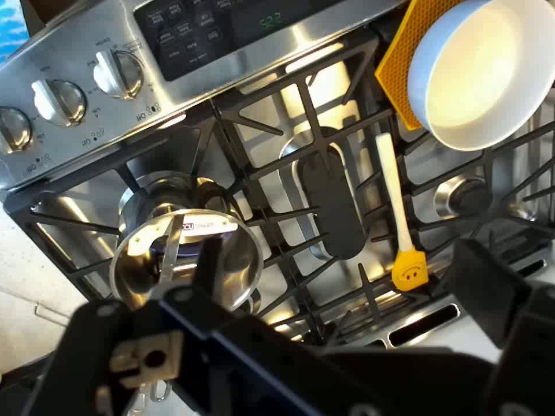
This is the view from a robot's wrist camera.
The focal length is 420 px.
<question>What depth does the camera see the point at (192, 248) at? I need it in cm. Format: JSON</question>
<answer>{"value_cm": 55.9}</answer>
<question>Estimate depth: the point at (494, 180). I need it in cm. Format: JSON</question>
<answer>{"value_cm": 71.5}</answer>
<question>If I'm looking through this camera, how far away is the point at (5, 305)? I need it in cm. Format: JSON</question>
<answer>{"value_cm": 59.3}</answer>
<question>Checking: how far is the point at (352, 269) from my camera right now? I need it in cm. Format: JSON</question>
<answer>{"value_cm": 73.3}</answer>
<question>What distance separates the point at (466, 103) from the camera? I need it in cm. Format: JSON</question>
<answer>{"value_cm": 56.0}</answer>
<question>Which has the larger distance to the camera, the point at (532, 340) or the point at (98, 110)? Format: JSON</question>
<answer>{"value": "point at (98, 110)"}</answer>
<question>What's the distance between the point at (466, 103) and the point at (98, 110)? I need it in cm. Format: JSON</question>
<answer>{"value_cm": 45.5}</answer>
